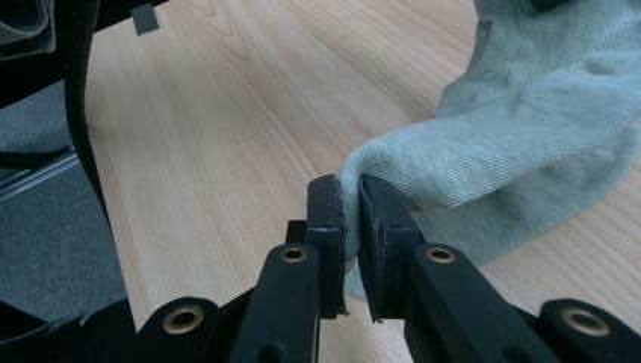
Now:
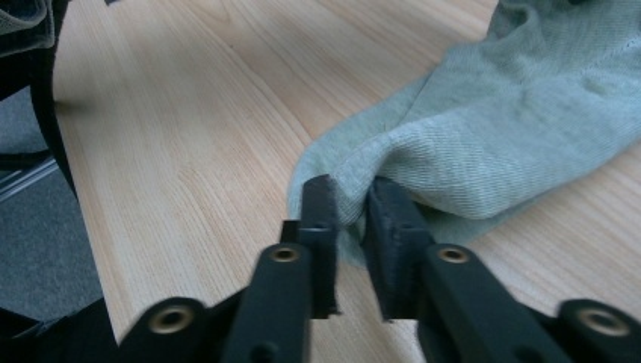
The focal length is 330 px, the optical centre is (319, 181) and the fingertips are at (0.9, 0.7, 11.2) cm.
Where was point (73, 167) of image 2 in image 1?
[104, 186]
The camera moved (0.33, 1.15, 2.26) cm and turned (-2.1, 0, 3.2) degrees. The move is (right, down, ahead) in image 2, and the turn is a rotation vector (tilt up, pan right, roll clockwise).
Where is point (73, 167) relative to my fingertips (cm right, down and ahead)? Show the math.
Match in image 1: (104, 186)
Lens distortion: small
Without the rotation = (104, 186) rotated by (2.1, 0, -3.2) degrees = (104, 186)
Disparity in x = 104 - 73 = 31 px
Pixels from centre = 104 - 319 = -215 px
Depth = (focal length * move right - pixels from centre * move ahead) / disparity = (330 * 0.33 - (-215) * 2.26) / 31 = (108.9 - (-485.9)) / 31 = 594.8 / 31 = 19.2 cm
Right of the camera ≈ -14.5 cm
Down from the camera ≈ -0.8 cm
Offset = (right, down, depth) - fingertips = (-14.5, -0.8, 19.2) - (0.9, 0.7, 11.2) = (-15.4, -1.5, 8.0) cm
If I closed now, would that point be between the fingertips? no
